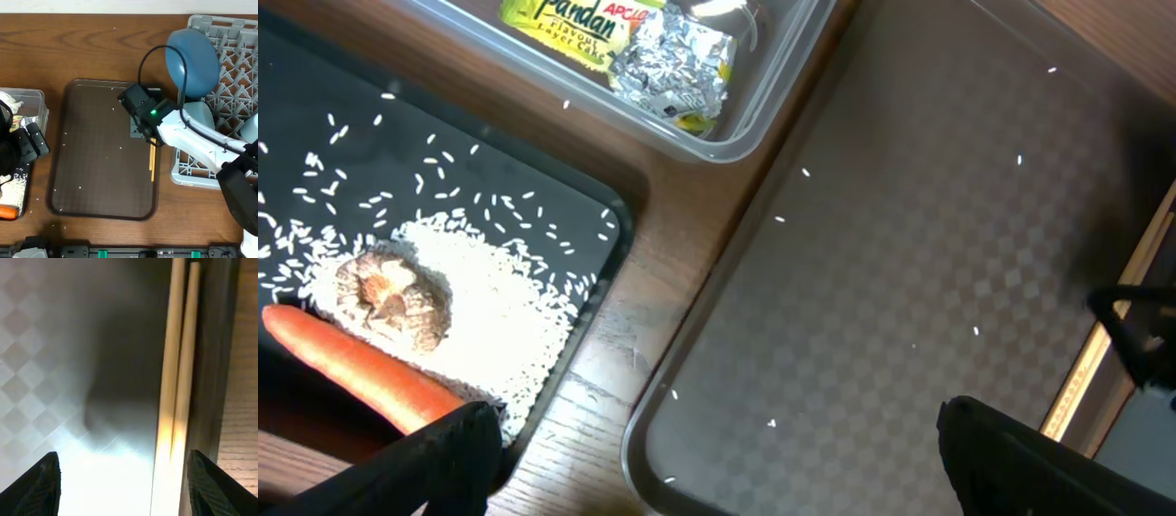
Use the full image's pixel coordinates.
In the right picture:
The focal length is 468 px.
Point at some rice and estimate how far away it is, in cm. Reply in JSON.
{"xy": [503, 292], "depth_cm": 27.7}
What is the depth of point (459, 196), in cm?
27.1
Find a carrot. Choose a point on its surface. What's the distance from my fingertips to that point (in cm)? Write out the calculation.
Where the fingertips would meet: pixel (715, 424), depth ≈ 9.5 cm
Carrot: pixel (358, 372), depth ≈ 25.1 cm
Forward = object depth - fingertip depth = 25.1 - 9.5 = 15.6 cm
Right of the fingertips ≈ -19.6 cm
Down from the fingertips ≈ 2.8 cm
Distance = sqrt(forward^2 + right^2 + down^2) = sqrt(15.6^2 + (-19.6)^2 + 2.8^2) = 25.2 cm
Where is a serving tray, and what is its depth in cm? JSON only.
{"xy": [904, 288], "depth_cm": 31.7}
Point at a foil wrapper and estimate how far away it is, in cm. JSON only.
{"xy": [676, 65], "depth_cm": 27.2}
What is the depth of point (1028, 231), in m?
0.329
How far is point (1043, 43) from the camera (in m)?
0.322
